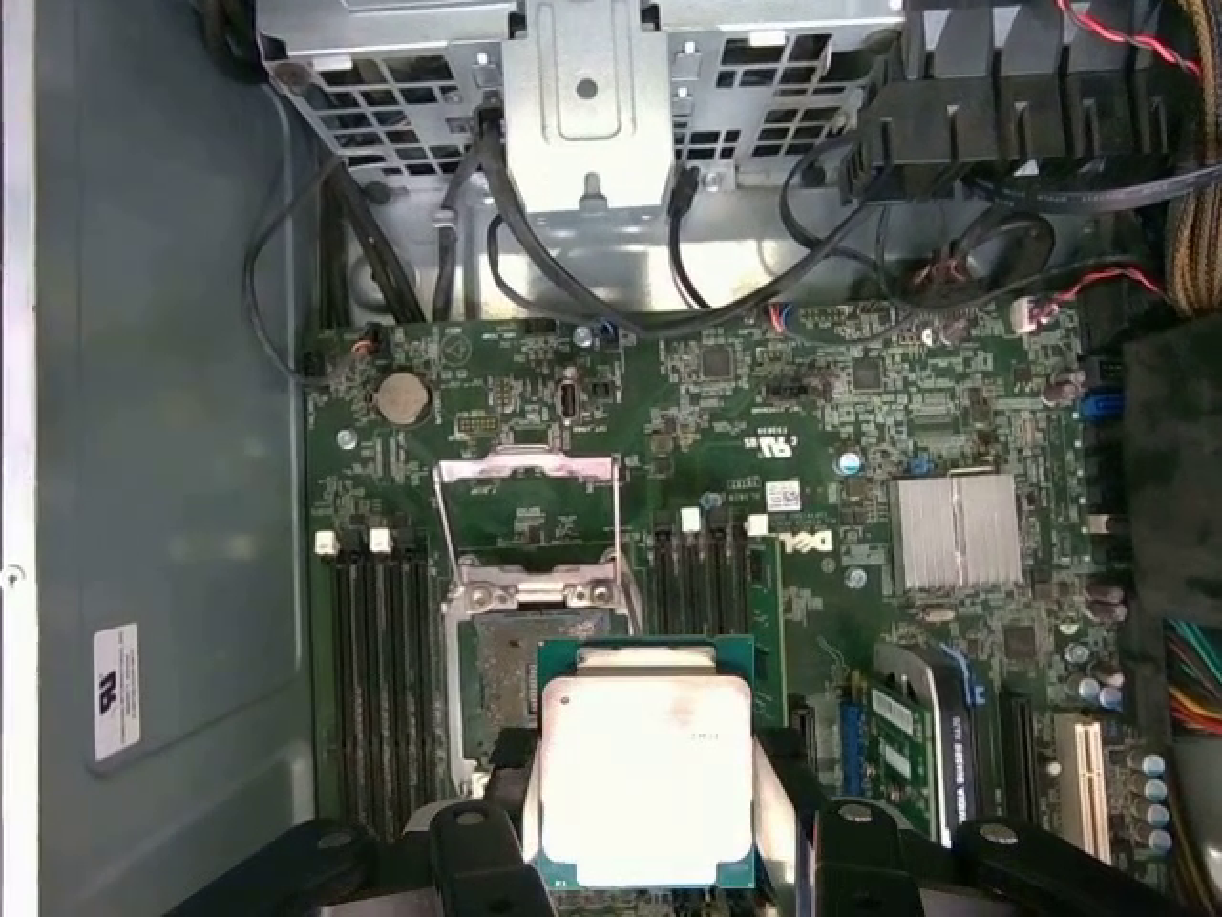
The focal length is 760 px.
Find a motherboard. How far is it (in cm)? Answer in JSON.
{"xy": [871, 507], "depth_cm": 29.1}
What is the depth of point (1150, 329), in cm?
26.3
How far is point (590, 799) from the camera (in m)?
0.15
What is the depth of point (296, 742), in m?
0.28
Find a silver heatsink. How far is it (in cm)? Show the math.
Pixel: (957, 524)
Endpoints: (893, 536), (1019, 527)
Apparent size = sqrt((1019 - 893)**2 + (536 - 527)**2) = 126 px
True size ~ 4.7 cm
Distance from the camera = focal length * true size / apparent size = 760 * 4.7 / 126 = 28.3 cm
